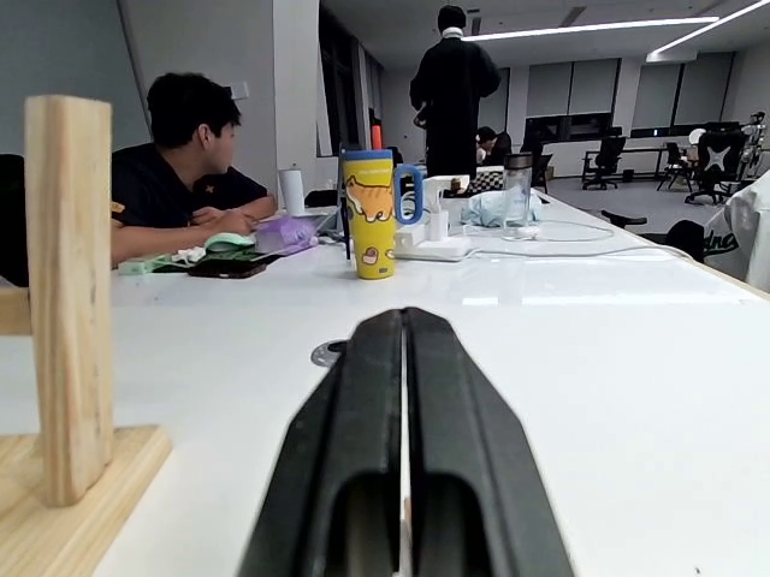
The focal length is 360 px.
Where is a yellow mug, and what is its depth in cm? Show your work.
Pixel: (369, 214)
Edge pixels: (379, 150), (392, 275)
Size in pixels = sqrt((392 - 379)^2 + (275 - 150)^2) = 126 px
Physical size ≈ 20.6 cm
Depth = focal length * physical size / size in pixels = 360 * 20.6 / 126 = 58.9 cm
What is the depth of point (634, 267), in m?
0.601
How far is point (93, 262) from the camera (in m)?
0.197
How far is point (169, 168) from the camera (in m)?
1.043
